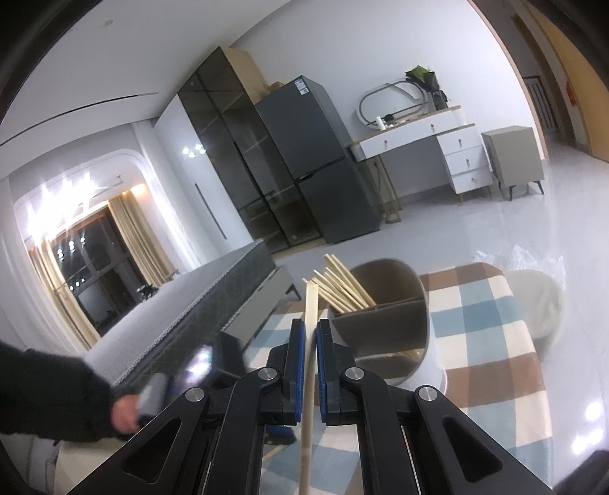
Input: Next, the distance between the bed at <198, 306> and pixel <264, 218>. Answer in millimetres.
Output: 1552 millimetres or so.
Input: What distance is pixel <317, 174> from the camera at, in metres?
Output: Estimated at 1.800 metres.
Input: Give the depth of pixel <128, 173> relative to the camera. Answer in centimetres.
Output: About 285.4 centimetres from the camera.
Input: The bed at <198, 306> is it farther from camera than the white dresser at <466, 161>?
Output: no
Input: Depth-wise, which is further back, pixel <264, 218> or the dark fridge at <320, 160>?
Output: Pixel <264, 218> is the farther one.
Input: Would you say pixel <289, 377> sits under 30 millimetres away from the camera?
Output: no
